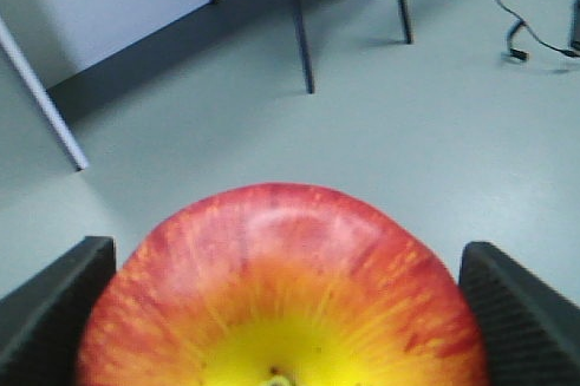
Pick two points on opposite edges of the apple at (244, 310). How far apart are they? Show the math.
Actual size ~ 6.5 cm
Endpoints: (93, 310), (469, 310)
Apparent size = 469 - 93 = 376 px
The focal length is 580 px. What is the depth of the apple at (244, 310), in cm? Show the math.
Distance = focal length * actual size / apparent size = 580 * 6.5 / 376 = 10.0 cm
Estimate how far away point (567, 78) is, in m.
1.610
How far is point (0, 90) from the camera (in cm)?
167.3
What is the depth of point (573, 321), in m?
0.086
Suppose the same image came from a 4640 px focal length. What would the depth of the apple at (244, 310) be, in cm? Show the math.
Distance = focal length * actual size / apparent size = 4640 * 6.5 / 376 = 80.2 cm
